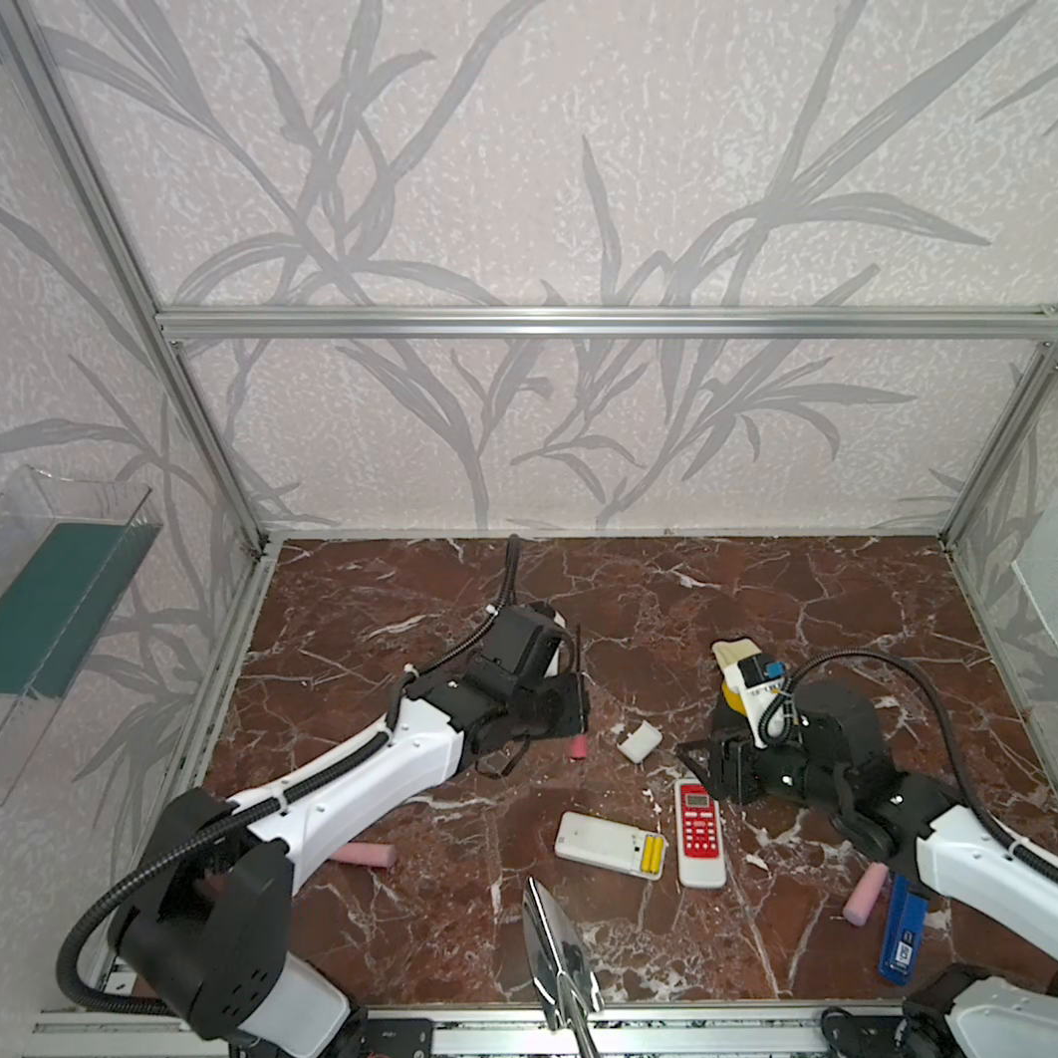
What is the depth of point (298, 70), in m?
0.774
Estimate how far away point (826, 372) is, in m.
1.065
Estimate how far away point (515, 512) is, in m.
1.259
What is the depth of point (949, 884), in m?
0.574
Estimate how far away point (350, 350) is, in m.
1.026
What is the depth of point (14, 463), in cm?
75.9
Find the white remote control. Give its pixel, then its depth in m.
(640, 744), 1.002 m
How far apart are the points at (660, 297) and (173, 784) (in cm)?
93.7
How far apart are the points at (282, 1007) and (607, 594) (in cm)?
74.5
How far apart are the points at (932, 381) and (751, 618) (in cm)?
43.6
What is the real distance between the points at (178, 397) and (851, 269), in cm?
92.9
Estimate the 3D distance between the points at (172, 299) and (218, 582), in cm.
43.7
